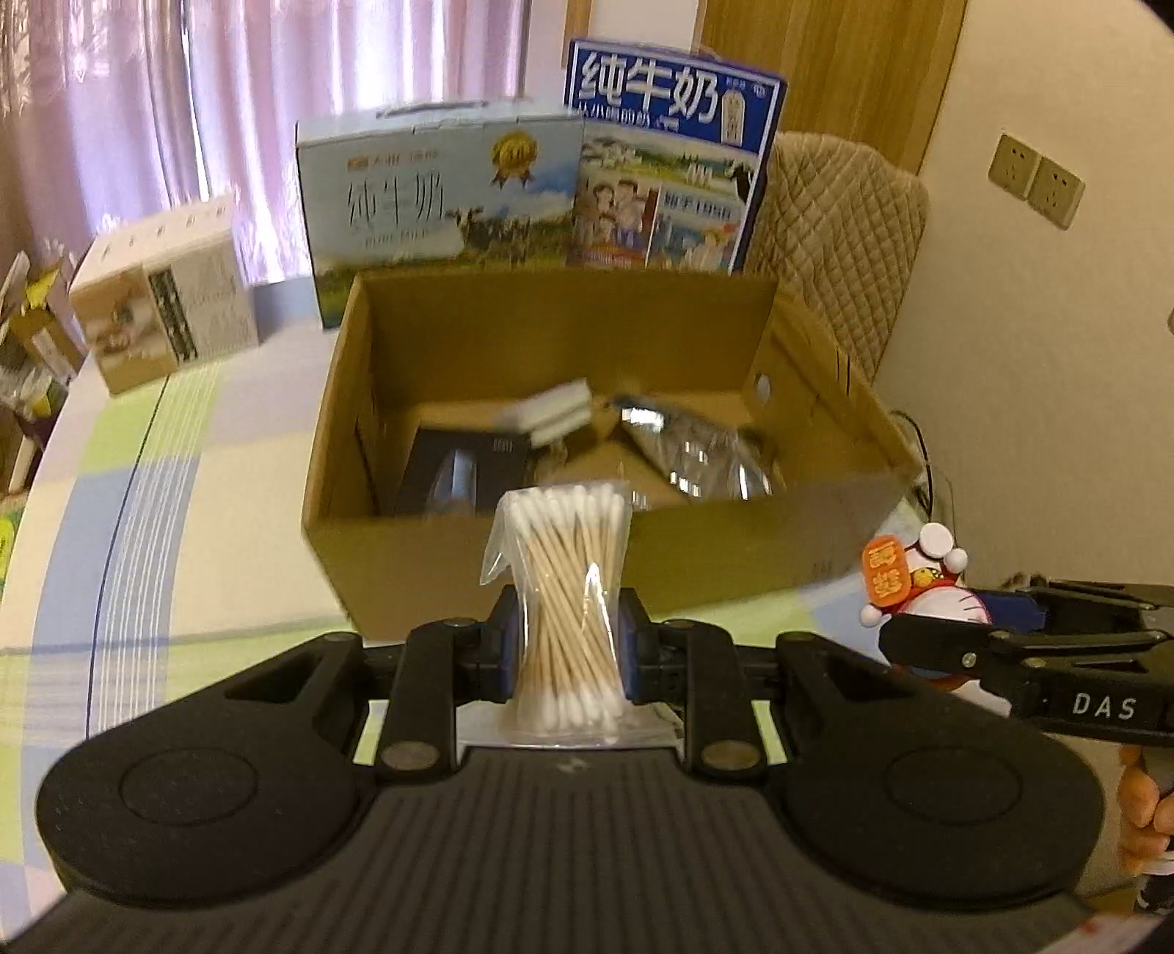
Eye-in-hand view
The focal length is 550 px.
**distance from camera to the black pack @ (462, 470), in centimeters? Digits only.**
34.8

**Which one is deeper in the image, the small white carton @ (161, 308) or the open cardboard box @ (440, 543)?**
small white carton

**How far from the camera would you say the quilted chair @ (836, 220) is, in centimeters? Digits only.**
68.9

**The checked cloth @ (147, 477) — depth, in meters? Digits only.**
0.363

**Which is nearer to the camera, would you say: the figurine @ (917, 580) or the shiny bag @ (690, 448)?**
figurine

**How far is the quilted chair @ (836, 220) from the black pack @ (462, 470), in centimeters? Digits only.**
68.6

